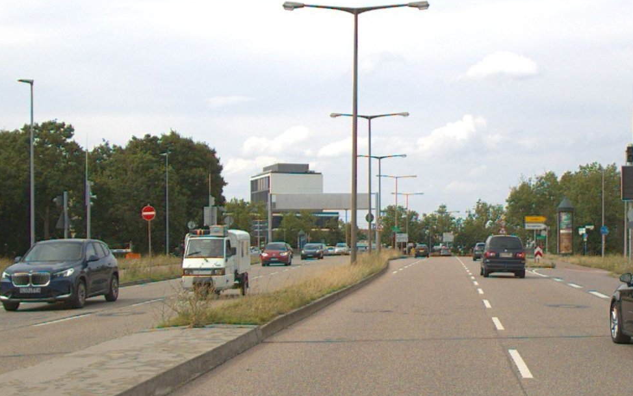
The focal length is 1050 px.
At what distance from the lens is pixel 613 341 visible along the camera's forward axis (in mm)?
15603

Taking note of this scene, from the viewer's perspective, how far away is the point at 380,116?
75560 millimetres

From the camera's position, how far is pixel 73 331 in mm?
18422

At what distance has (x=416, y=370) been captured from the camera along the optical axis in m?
12.1

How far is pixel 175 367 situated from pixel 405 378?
248cm

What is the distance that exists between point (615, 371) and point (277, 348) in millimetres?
4577

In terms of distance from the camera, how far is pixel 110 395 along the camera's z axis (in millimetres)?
8853

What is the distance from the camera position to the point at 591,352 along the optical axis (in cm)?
1409

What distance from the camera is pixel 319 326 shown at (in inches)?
700

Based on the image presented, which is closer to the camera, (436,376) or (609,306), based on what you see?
(436,376)

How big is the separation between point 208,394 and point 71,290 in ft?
54.3

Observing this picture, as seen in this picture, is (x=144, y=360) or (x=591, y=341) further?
(x=591, y=341)

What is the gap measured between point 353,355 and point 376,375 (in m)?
1.94

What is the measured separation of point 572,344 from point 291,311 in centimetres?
502

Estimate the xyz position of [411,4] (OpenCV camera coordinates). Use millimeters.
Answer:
(3676, -7144, 40798)

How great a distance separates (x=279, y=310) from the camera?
1753 centimetres

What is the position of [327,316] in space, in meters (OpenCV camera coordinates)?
(0.22, 2.18, 20.40)

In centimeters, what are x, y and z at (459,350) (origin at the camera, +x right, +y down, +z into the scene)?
(199, 201, 1439)

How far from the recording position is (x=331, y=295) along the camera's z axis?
963 inches

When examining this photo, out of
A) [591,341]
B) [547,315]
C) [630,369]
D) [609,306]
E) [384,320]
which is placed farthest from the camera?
[609,306]

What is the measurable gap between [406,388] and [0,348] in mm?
7124

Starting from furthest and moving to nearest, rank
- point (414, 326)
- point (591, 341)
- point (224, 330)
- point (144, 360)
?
point (414, 326), point (591, 341), point (224, 330), point (144, 360)

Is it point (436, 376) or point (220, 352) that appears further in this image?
point (220, 352)
